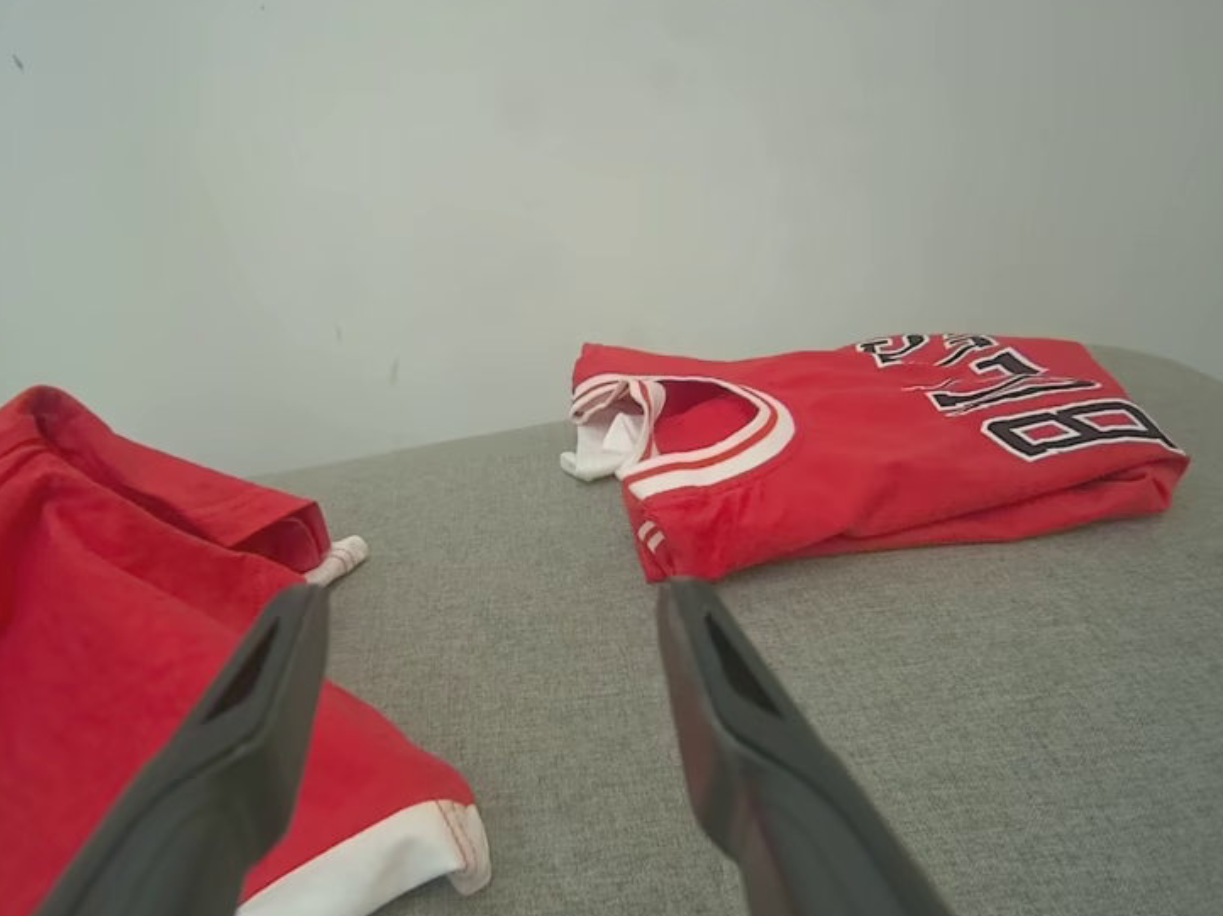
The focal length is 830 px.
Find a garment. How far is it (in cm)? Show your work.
Location: (902, 439)
Endpoints: (563, 465), (1170, 442)
Size in pixels = √((1170 - 563)² + (465 - 442)²) = 607 px
Actual size ≈ 22.5 cm
Depth = focal length · actual size / size in pixels = 830 · 22.5 / 607 = 30.8 cm
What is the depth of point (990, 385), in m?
0.333
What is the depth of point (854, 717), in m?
0.228
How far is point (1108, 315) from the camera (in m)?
0.568
